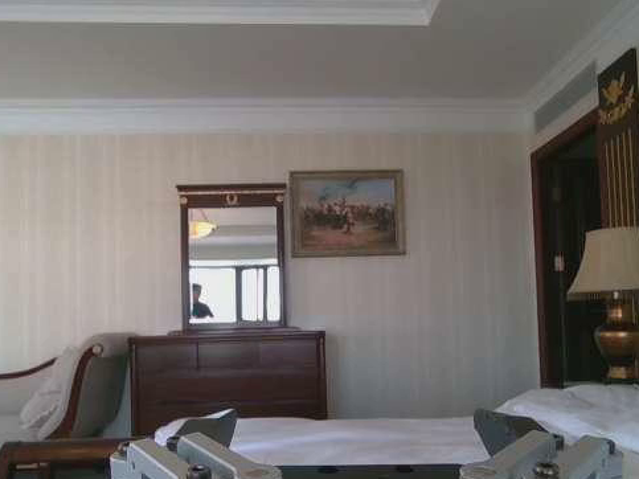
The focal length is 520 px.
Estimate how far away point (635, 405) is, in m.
1.459
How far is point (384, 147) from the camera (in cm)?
367.8
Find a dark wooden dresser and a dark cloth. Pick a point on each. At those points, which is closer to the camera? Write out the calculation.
Dark wooden dresser: at (255, 372), depth ≈ 306.7 cm
Dark cloth: at (200, 310), depth ≈ 348.7 cm
Comparison: 306.7 < 348.7
Answer: dark wooden dresser
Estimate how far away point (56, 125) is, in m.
3.498
